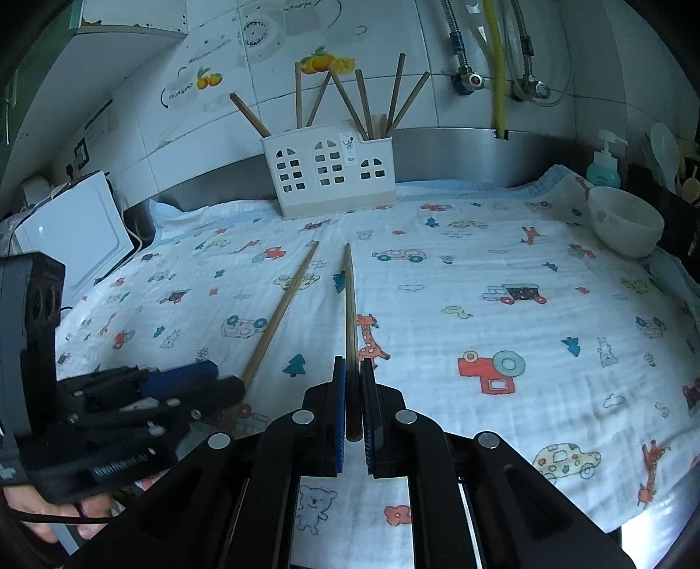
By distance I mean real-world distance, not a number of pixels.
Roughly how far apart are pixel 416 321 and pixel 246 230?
0.34 m

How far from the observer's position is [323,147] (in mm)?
341

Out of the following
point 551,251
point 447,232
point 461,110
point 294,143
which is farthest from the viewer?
point 461,110

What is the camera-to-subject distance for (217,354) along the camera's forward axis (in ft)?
0.66

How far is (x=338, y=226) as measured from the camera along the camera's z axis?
0.35 meters

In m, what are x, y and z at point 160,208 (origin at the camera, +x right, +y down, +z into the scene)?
(-0.434, -0.204, 0.484)

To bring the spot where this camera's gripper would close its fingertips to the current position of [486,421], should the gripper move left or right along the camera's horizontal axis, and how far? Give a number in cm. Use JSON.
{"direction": "right", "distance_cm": 7.5}

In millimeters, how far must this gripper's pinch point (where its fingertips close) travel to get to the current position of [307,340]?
78

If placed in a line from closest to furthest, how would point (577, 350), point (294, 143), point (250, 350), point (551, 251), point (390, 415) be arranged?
point (390, 415) < point (577, 350) < point (250, 350) < point (551, 251) < point (294, 143)

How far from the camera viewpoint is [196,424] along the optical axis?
149 millimetres

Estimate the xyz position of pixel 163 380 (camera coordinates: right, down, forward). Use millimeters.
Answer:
(-120, 53, 138)

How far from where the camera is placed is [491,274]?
222 millimetres

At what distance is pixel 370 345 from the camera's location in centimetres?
18.7

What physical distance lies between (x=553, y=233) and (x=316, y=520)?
0.37m

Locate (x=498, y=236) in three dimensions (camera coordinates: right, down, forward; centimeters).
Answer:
(17.4, -7.2, 27.4)

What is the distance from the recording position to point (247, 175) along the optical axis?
475mm

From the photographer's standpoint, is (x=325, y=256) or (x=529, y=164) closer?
(x=325, y=256)

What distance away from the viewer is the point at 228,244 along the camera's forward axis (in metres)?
0.39

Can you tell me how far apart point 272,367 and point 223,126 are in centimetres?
50.7

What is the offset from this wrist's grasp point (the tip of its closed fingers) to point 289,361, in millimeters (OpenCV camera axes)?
(-44, 9, 57)

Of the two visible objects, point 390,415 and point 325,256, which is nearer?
point 390,415

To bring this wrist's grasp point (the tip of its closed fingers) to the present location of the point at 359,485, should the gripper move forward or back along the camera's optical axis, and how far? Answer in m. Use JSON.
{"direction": "back", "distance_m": 0.019}

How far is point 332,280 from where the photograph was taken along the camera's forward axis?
25.6 cm

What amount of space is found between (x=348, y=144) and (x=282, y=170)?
0.354 feet

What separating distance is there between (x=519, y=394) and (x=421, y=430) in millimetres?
102

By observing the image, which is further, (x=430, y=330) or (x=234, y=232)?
(x=234, y=232)

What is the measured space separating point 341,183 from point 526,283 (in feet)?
0.95
